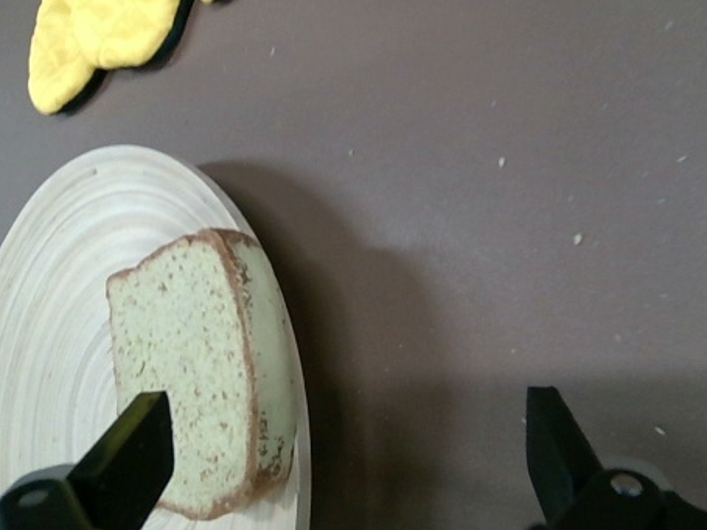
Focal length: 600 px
fingertips to the plate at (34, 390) under 40 centimetres? Yes or no?
Yes
